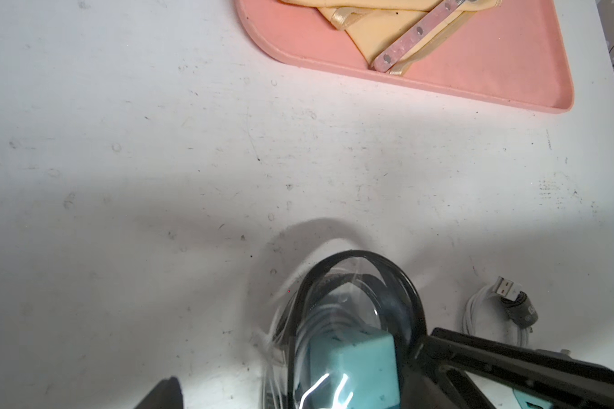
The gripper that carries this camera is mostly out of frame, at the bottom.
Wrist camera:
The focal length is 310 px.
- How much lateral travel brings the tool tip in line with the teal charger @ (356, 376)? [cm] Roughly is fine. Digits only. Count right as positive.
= 3
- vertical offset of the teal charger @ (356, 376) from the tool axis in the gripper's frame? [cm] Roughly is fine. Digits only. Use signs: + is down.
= 4
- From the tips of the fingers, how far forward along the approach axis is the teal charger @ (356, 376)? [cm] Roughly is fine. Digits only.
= 3
